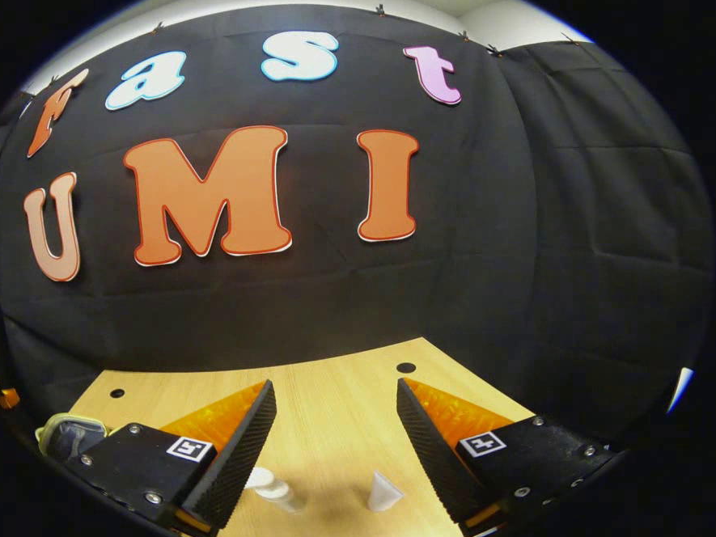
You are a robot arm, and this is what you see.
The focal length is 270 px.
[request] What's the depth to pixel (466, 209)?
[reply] 71.7 cm
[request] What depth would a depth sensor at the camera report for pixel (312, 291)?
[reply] 60.3 cm
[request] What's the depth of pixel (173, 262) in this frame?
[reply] 45.6 cm
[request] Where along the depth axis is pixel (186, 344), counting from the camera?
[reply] 53.3 cm
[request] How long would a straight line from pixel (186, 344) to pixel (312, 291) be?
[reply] 37.0 cm
